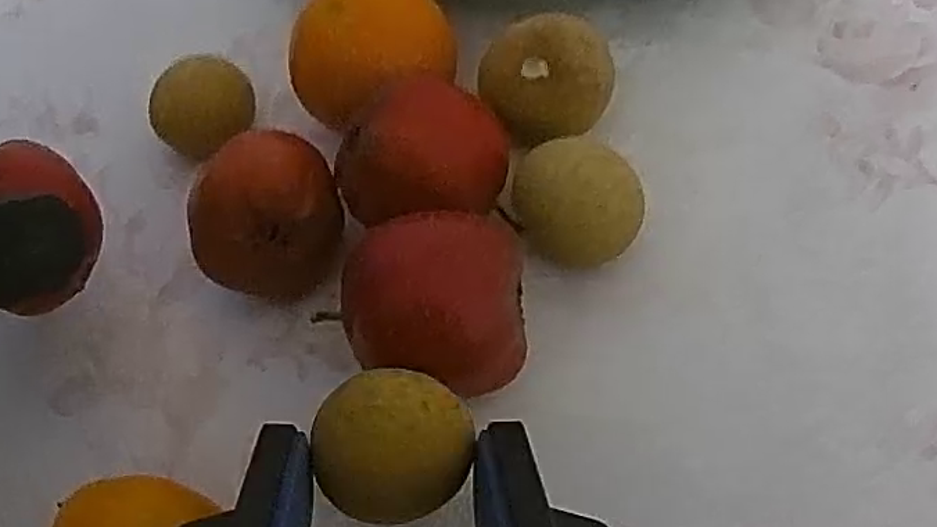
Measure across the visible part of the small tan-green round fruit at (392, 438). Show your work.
Actual size ≈ 2.2 cm
Endpoints: (392, 369), (392, 523)
Size in pixels = 523 − 369 = 154 px
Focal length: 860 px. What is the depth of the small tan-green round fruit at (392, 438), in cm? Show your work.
Depth = focal length × actual size ÷ size in pixels = 860 × 2.2 ÷ 154 = 12.3 cm
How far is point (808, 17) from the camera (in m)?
0.180
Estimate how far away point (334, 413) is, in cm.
12.0
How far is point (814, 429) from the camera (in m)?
0.130
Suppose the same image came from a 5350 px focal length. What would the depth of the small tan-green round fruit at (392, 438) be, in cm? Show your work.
Depth = focal length × actual size ÷ size in pixels = 5350 × 2.2 ÷ 154 = 76.4 cm
